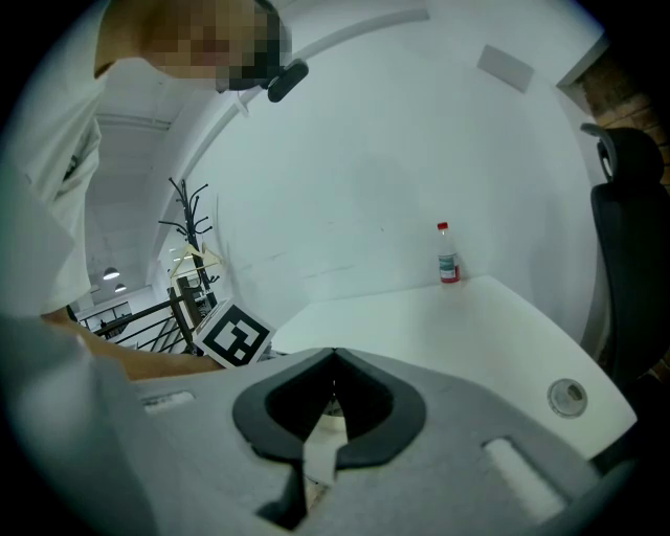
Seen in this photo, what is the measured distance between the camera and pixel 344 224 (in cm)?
66.5

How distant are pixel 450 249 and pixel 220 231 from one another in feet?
4.65

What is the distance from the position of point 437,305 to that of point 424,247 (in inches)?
9.27

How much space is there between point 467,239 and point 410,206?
25.0cm

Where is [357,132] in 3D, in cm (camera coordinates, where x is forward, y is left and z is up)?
(54.3, -9.6, 57.7)

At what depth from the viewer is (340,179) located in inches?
24.55

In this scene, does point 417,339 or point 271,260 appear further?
point 271,260

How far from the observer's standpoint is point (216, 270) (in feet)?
3.95

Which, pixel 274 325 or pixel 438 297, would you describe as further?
pixel 274 325

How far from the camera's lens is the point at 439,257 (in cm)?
46.7

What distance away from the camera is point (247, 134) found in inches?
29.88

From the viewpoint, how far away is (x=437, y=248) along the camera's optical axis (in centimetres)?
54.2

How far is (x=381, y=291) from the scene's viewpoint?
66.8cm

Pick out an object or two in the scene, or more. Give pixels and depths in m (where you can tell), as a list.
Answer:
- round grommet (567, 394)
- small bottle (447, 255): 0.439 m

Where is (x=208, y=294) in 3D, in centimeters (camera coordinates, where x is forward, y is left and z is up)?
(87.9, 83.5, -17.2)

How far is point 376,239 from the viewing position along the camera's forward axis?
628 mm

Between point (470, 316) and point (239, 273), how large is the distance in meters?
1.28
